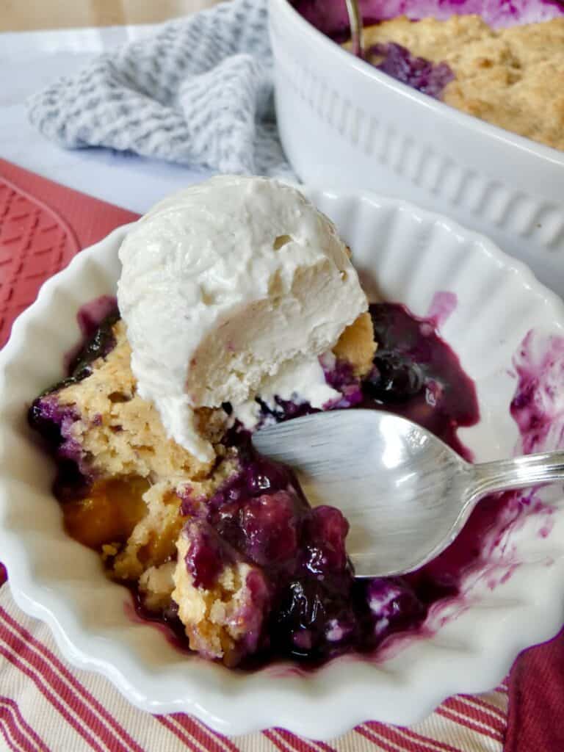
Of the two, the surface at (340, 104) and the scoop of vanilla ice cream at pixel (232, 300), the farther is the surface at (340, 104).
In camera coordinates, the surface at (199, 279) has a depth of 215 millimeters.
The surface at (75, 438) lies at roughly 221 millimeters from the camera.
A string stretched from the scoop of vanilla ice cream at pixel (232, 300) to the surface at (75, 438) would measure 49 millimeters.
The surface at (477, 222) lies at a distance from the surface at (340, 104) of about 53 millimeters.
